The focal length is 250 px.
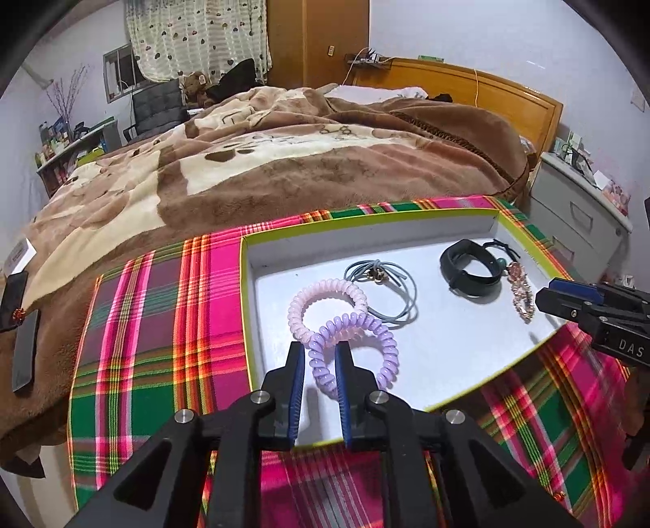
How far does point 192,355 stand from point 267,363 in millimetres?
56

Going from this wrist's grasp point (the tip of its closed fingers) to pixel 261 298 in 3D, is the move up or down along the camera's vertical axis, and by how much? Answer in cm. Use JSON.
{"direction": "up", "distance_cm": 2.4}

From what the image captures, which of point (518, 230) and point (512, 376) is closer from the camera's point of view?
point (512, 376)

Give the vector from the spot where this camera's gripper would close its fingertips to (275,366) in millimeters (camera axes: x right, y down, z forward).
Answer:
(-29, 17, 19)

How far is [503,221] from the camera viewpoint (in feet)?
0.745

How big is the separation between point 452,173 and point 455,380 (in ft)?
1.717

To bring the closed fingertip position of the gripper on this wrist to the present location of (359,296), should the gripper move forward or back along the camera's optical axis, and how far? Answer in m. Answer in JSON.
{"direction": "forward", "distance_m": 0.041}

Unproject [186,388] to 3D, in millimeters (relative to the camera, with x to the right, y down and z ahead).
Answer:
(-89, 68, 135)

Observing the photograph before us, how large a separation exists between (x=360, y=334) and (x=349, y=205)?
10.75 inches

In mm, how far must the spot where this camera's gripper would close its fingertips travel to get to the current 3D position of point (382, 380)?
42

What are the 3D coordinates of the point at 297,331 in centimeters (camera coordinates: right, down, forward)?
(-1.6, 3.1, 16.1)

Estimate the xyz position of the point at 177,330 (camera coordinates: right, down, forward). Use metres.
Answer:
(-0.110, 0.035, 0.165)

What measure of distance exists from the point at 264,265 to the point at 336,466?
15.7 cm

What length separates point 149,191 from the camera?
43.6cm

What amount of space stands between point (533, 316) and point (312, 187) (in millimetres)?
393

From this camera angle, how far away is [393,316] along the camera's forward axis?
0.173m

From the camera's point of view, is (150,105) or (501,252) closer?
(501,252)

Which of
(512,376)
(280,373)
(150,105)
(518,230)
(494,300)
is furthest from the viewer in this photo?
(150,105)

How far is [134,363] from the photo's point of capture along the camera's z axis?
0.465 ft

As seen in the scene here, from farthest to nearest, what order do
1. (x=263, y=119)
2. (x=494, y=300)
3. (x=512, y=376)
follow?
1. (x=263, y=119)
2. (x=494, y=300)
3. (x=512, y=376)

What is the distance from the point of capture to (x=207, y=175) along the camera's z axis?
18.68 inches

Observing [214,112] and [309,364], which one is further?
[214,112]

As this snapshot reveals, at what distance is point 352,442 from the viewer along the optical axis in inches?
2.47

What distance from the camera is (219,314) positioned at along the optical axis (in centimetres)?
17.5

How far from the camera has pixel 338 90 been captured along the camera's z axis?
1244 millimetres

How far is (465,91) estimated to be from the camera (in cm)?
84.5

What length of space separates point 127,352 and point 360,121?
98.2cm
